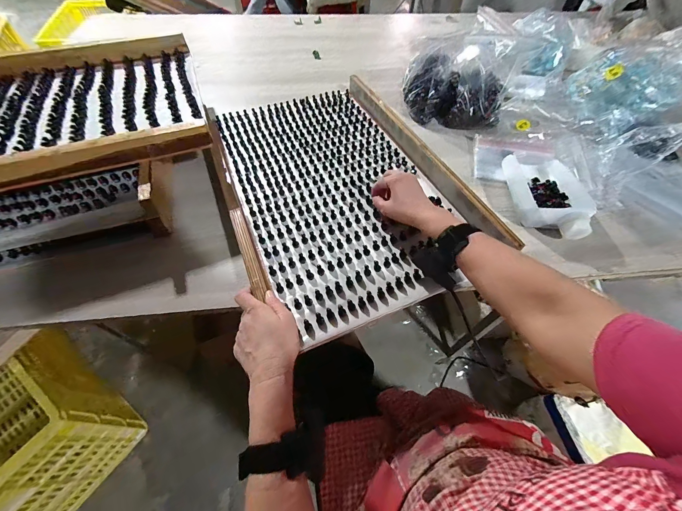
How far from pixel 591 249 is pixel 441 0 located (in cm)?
180.8

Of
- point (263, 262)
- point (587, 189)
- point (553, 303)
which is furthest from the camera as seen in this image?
point (587, 189)

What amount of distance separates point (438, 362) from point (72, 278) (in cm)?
104.2

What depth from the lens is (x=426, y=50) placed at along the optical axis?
24.93 inches

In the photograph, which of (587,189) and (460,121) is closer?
(587,189)

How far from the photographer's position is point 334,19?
1.012 metres

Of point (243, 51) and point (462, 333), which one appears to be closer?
point (243, 51)

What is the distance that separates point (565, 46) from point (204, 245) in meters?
1.007

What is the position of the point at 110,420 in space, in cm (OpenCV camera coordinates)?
(-63.5, 45.4, 79.9)

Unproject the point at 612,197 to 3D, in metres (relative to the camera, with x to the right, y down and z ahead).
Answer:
(0.514, -0.110, 0.550)

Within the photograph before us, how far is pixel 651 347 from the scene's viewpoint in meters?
0.200

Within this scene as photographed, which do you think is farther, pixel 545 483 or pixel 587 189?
pixel 587 189

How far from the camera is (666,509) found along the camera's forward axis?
6.36 inches

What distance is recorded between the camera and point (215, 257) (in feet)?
1.622

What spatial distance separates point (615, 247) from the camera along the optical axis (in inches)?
19.30

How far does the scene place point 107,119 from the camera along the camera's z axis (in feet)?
1.674

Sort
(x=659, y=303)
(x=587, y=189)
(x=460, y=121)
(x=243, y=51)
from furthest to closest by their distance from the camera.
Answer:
(x=243, y=51) > (x=659, y=303) > (x=460, y=121) > (x=587, y=189)

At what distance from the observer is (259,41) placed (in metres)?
0.940

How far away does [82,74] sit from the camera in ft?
1.933

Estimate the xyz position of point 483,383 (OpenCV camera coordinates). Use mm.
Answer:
(500, 447, 1015)

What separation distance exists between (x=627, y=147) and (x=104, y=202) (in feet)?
3.203

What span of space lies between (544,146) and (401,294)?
0.474 m

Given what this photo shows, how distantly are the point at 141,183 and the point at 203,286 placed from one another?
0.607ft
